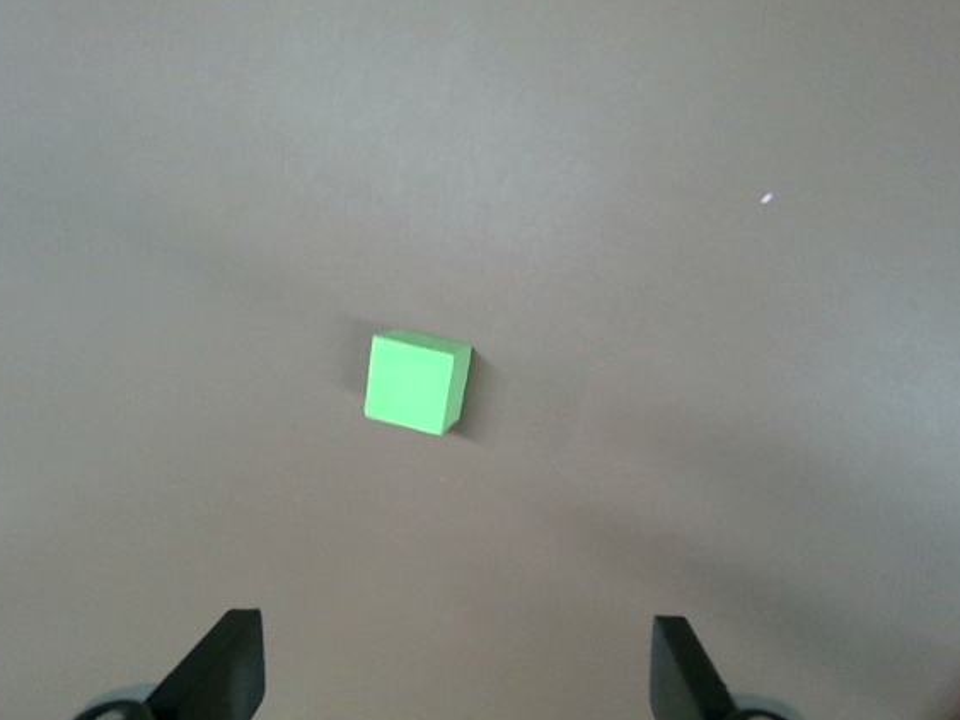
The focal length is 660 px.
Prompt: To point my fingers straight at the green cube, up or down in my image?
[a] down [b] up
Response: b

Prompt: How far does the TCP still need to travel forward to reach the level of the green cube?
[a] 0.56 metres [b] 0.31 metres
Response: b

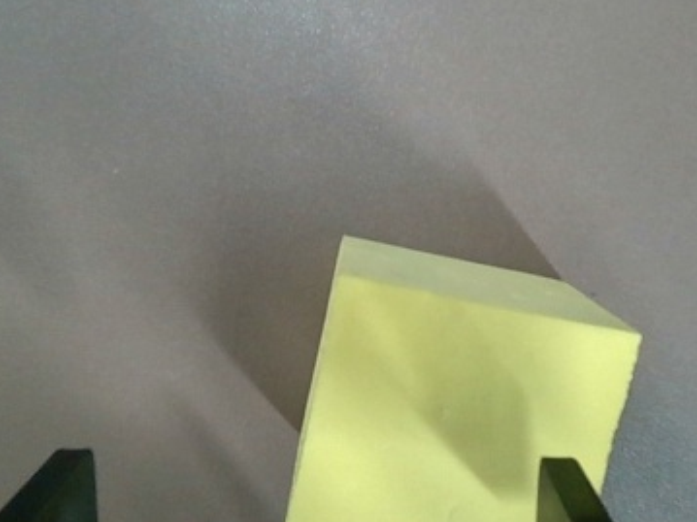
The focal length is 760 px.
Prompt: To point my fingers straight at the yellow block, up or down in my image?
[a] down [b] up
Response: b

